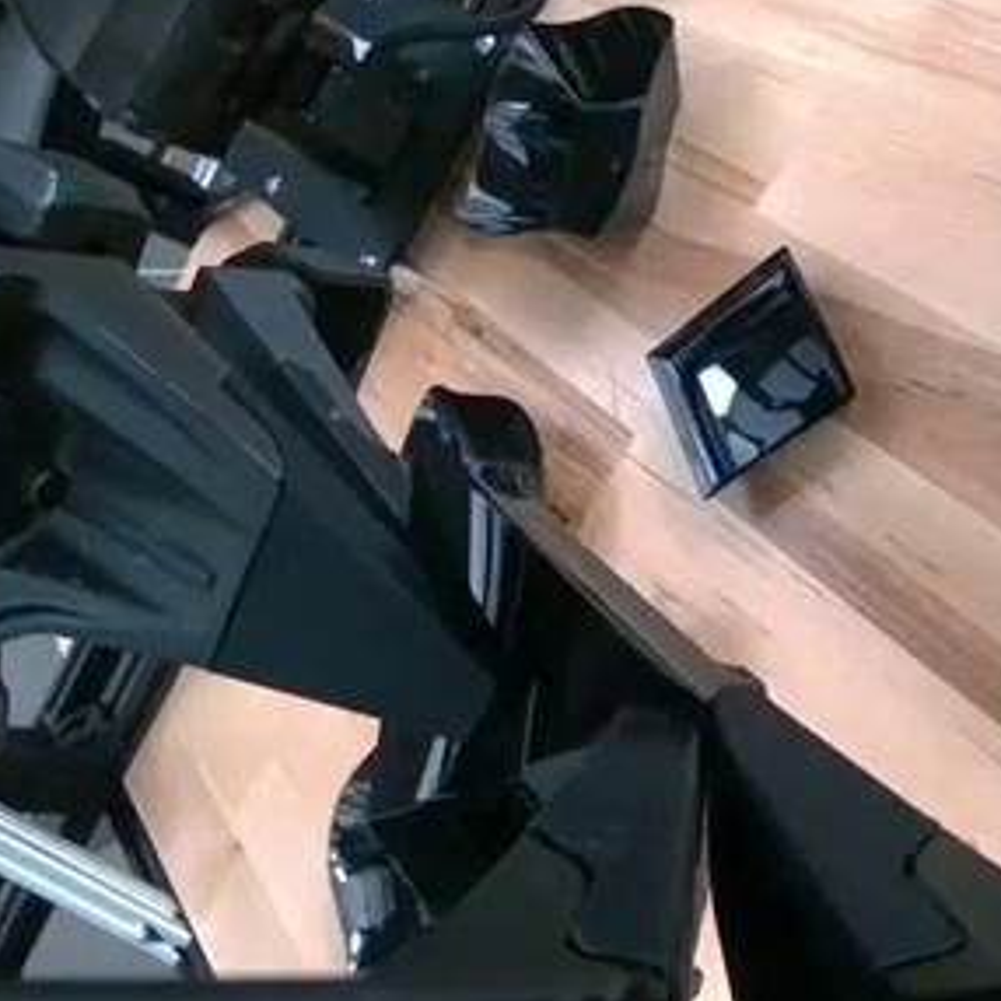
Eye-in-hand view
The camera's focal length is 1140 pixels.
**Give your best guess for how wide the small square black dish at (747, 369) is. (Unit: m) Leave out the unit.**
0.059

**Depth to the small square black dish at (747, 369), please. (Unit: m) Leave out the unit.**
0.374

